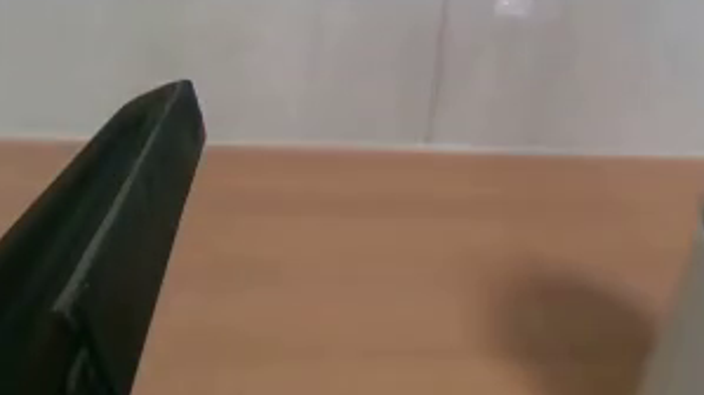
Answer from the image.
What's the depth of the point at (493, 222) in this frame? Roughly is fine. 79 cm
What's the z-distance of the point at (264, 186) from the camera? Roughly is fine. 80 cm
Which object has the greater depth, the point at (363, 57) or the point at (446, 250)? The point at (363, 57)
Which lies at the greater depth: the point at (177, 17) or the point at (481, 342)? The point at (177, 17)
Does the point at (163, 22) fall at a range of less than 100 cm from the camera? Yes
